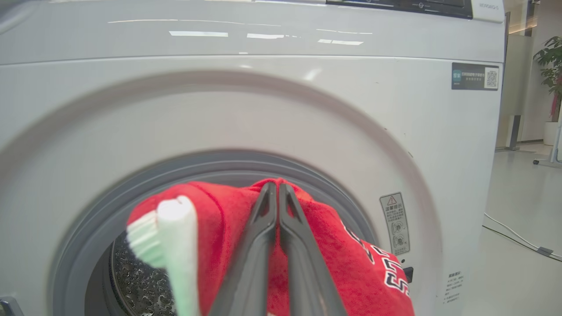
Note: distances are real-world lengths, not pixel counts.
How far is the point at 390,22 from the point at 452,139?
12.1 cm

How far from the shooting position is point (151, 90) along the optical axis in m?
0.145

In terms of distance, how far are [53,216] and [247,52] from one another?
188mm

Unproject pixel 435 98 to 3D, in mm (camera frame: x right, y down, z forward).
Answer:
(134, -62, 183)

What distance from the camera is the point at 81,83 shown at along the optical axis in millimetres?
135

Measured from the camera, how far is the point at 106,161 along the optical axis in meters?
0.150

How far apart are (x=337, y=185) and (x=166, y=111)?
0.152m

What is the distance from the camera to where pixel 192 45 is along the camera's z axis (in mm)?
142

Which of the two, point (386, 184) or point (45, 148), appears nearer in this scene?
point (45, 148)

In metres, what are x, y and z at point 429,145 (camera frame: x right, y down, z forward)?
(0.137, -0.022, 0.197)

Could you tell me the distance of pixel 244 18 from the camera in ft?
0.469

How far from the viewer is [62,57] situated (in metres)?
0.128

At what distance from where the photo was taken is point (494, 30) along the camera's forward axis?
183 millimetres

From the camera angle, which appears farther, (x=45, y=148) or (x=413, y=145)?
(x=413, y=145)

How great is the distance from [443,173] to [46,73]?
328 millimetres

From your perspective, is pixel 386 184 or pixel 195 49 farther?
pixel 386 184

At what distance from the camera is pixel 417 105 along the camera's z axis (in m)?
0.181

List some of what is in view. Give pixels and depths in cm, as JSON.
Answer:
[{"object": "washing machine", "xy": [263, 110], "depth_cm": 16.4}]
